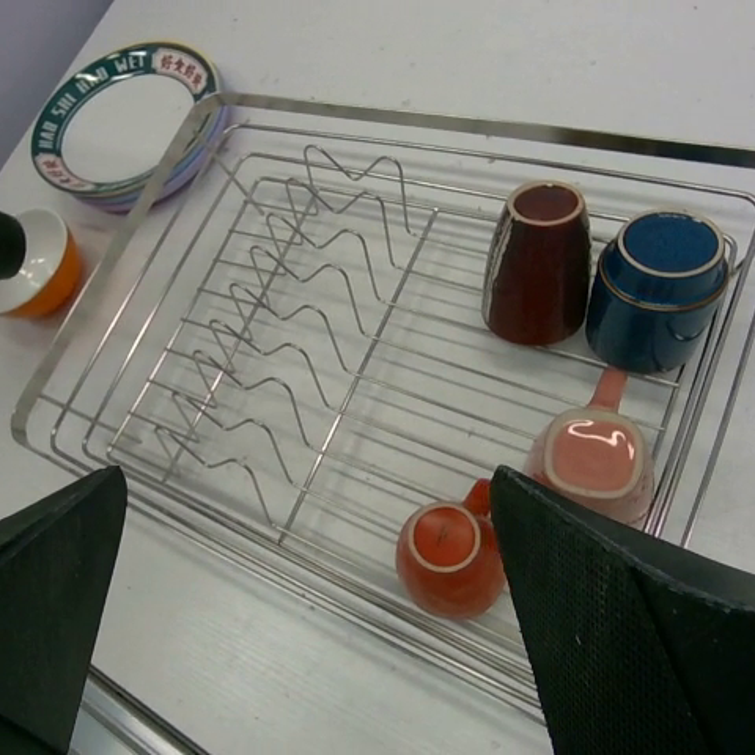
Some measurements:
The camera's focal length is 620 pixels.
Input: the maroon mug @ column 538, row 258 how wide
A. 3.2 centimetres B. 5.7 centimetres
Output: B.
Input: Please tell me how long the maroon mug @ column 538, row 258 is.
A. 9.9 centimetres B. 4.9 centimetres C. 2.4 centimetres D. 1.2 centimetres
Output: A.
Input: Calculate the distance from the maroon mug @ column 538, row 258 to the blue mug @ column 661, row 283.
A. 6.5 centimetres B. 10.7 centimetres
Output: A.
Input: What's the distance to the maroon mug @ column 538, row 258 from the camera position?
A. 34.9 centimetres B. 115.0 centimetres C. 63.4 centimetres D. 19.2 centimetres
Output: A.
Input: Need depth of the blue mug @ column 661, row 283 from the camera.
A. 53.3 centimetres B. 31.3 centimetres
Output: B.
